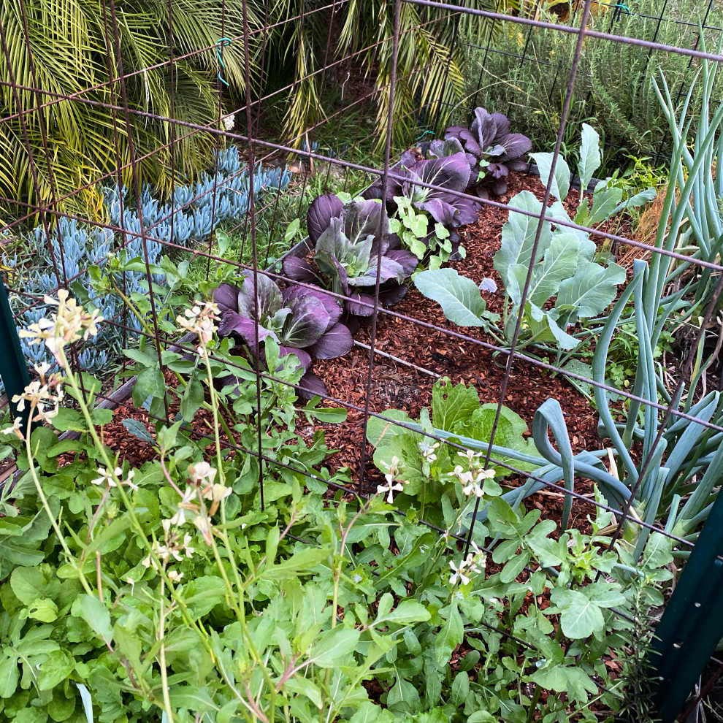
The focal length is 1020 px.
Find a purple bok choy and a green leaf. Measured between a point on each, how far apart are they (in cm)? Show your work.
Purple bok choy: at (285, 322), depth ≈ 184.1 cm
Green leaf: at (521, 236), depth ≈ 188.7 cm
Offset in the image plane ≈ 46.4 cm
Depth offset = 188.7 - 184.1 = 4.6 cm
Straight-line distance = √(offset in the image plane² + depth offset²) = √(46.4² + 4.6²) = 46.6 cm
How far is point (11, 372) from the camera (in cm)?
155.2
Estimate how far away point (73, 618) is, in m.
1.328
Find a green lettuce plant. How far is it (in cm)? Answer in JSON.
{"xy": [551, 261], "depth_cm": 183.6}
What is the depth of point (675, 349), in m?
2.010
